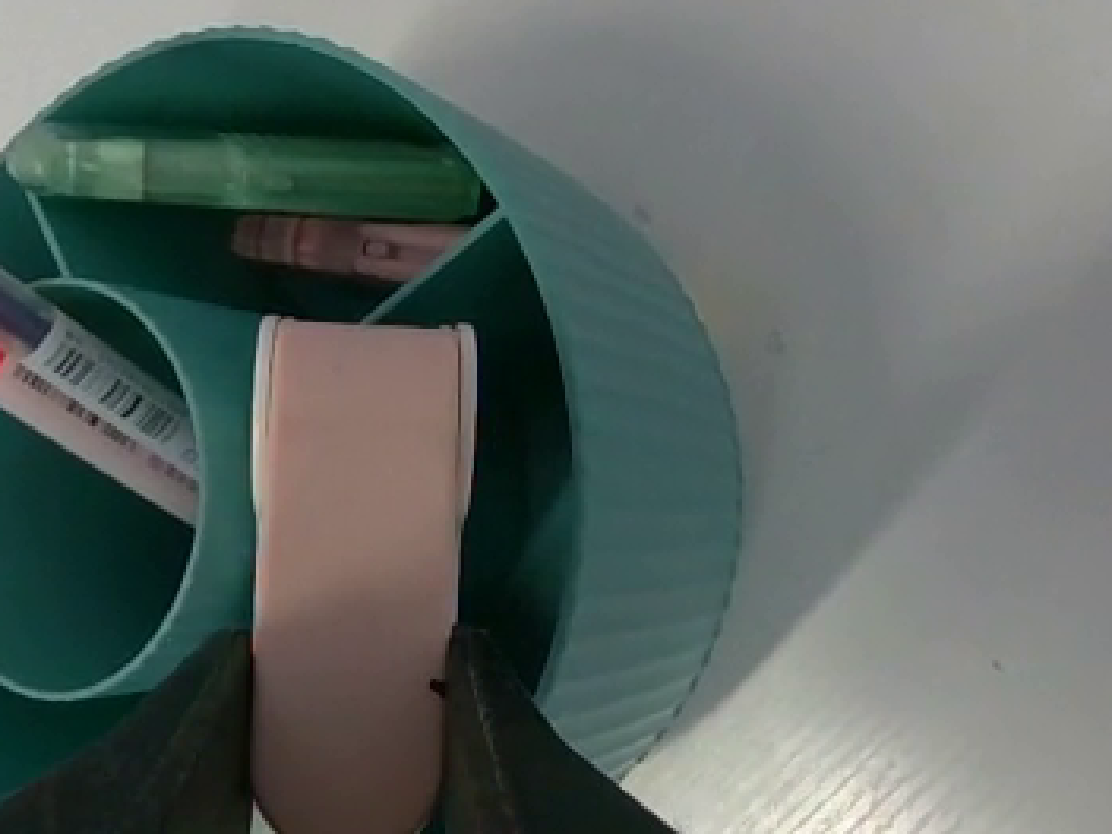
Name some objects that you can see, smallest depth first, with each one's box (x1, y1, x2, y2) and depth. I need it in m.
green pen: [6, 123, 483, 221]; 0.205 m
pink pen: [231, 215, 468, 284]; 0.221 m

